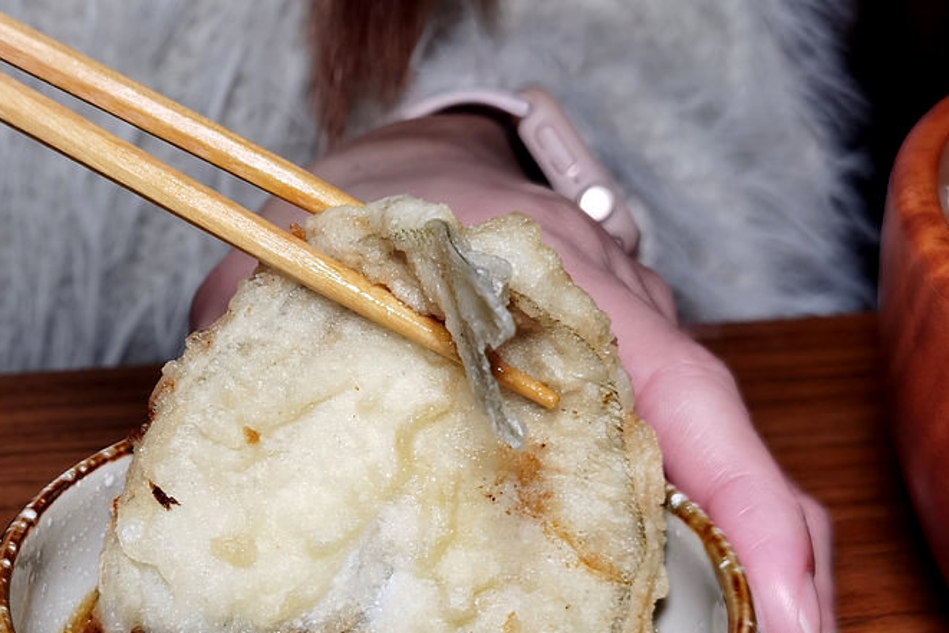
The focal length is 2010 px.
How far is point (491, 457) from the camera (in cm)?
32.1
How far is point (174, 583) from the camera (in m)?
0.328
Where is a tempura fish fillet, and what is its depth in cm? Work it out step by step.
Pixel: (402, 485)
Edge pixels: (138, 445), (662, 526)
Apparent size = √((662 − 138)² + (526 − 445)²) = 530 px
Physical size ≈ 8.5 cm
Distance = focal length × physical size ÷ apparent size = 2010 × 8.5 ÷ 530 = 32.2 cm
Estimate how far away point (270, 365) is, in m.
0.326
